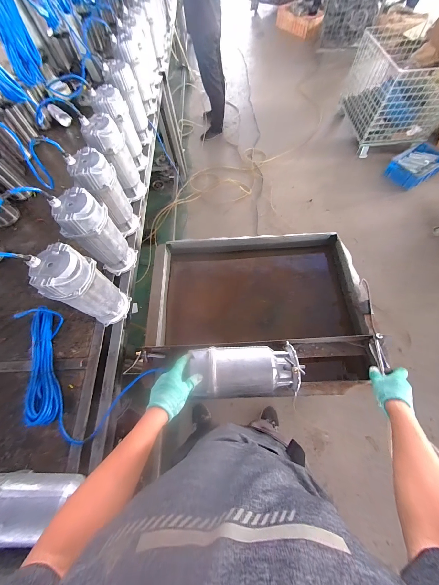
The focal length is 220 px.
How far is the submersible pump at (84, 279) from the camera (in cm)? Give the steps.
Endpoints: (30, 257), (129, 307)
Actual span ≈ 33.3 cm
Span in pixels = √((129 − 30)² + (307 − 257)²) = 111 px
Depth = focal length × actual span ÷ span in pixels = 220 × 33.3 ÷ 111 = 66.0 cm
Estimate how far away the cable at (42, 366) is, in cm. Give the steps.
Endpoints: (37, 308), (48, 425)
Actual span ≈ 37.5 cm
Span in pixels = √((48 − 37)² + (425 − 308)²) = 118 px
Depth = focal length × actual span ÷ span in pixels = 220 × 37.5 ÷ 118 = 69.9 cm
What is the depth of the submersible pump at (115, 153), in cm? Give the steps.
Endpoints: (91, 116), (140, 199)
Actual span ≈ 39.3 cm
Span in pixels = √((140 − 91)² + (199 − 116)²) = 96 px
Depth = focal length × actual span ÷ span in pixels = 220 × 39.3 ÷ 96 = 90.1 cm
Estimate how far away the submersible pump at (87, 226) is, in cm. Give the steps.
Endpoints: (53, 197), (135, 264)
Actual span ≈ 35.6 cm
Span in pixels = √((135 − 53)² + (264 − 197)²) = 106 px
Depth = focal length × actual span ÷ span in pixels = 220 × 35.6 ÷ 106 = 73.9 cm
